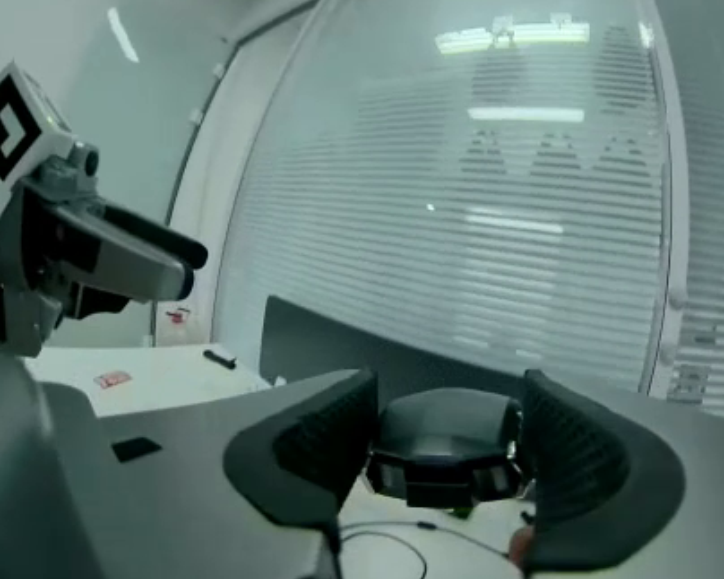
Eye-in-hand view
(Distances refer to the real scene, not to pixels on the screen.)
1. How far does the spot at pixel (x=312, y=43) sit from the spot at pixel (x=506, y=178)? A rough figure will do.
Around 114 cm.
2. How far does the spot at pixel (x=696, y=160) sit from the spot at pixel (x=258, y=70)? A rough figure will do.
Around 204 cm.
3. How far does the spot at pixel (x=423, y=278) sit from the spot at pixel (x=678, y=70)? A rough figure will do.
Around 77 cm.
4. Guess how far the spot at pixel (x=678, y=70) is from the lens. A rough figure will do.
Around 19 cm.
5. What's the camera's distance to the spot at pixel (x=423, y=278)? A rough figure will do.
Around 57 cm.
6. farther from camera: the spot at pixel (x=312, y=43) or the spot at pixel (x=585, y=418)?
The spot at pixel (x=312, y=43).
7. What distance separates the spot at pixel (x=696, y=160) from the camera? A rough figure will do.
Around 22 cm.
